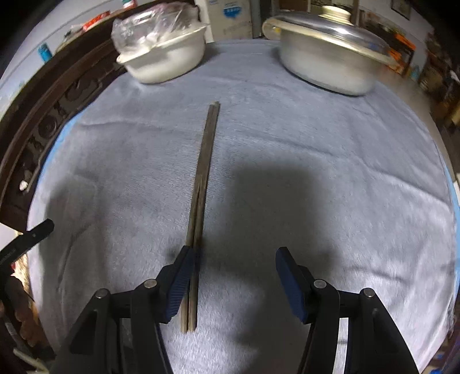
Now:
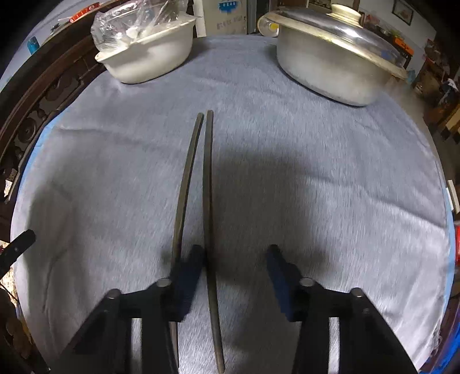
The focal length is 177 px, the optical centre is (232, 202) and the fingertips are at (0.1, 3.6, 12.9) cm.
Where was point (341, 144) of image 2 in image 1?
[339, 126]
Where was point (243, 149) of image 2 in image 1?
[254, 129]
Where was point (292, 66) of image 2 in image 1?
[293, 64]
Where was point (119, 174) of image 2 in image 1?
[144, 155]
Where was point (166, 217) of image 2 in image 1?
[190, 184]
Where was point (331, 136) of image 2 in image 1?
[330, 120]
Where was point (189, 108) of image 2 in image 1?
[207, 102]
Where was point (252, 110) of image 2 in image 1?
[260, 101]
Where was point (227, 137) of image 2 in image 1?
[241, 122]
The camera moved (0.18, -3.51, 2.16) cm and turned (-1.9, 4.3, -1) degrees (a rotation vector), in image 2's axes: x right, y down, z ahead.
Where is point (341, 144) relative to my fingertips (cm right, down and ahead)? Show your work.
Same point in image 1: (339, 126)
Lens distortion: too large to triangulate
Depth ≈ 16.4 cm
Right of the camera ≈ 12.2 cm
Down from the camera ≈ -6.5 cm
From the fingertips = (right, down, depth) − fingertips = (12.2, -6.5, 16.4) − (0.1, 3.6, 12.9) = (12.1, -10.1, 3.5) cm
Is that point where the fingertips would close? no
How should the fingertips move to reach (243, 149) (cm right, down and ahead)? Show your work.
Same point in image 1: (254, 129)
Lens distortion: too large to triangulate
Depth ≈ 16.1 cm
Right of the camera ≈ 1.0 cm
Down from the camera ≈ -5.0 cm
From the fingertips = (right, down, depth) − fingertips = (1.0, -5.0, 16.1) − (0.1, 3.6, 12.9) = (0.9, -8.6, 3.2) cm
Is that point where the fingertips would close? no
